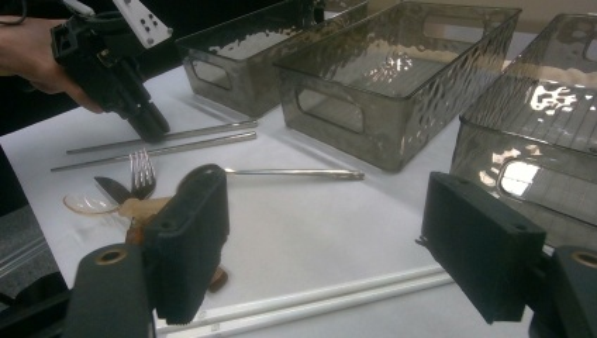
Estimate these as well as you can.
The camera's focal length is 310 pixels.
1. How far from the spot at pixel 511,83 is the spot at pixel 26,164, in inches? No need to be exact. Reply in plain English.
A straight line from the spot at pixel 26,164 to the spot at pixel 511,83 would be 21 in long.
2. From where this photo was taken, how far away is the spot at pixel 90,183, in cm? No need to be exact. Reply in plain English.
The spot at pixel 90,183 is at a depth of 32 cm.
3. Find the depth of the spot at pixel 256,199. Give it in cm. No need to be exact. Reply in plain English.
The distance between the lens and the spot at pixel 256,199 is 28 cm.
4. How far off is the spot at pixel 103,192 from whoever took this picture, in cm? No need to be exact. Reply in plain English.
The depth of the spot at pixel 103,192 is 31 cm.
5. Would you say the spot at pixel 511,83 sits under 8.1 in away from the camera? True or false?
false
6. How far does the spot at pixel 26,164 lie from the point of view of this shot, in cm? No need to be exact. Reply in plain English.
The spot at pixel 26,164 sits 37 cm from the camera.
